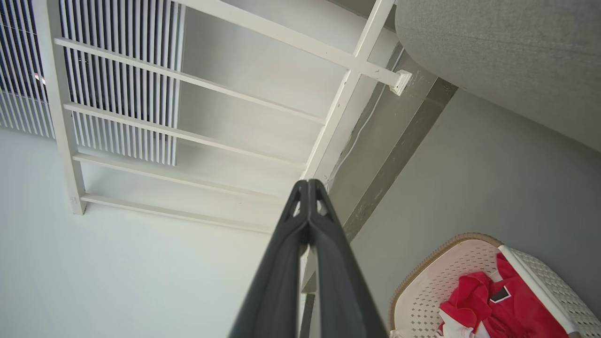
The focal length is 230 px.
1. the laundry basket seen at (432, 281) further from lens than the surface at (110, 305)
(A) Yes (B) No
(B)
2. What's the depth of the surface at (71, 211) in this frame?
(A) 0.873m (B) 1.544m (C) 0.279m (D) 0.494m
(A)
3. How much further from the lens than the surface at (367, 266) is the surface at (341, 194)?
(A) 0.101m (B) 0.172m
(B)
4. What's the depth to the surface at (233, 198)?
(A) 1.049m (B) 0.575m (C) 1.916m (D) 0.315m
(A)
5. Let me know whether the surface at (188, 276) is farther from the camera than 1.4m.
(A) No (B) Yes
(A)
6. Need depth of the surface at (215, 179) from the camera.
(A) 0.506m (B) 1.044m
(B)
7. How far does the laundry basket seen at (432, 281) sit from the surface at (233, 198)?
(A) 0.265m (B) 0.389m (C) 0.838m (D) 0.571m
(C)
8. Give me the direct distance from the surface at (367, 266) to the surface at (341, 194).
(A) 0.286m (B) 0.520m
(A)
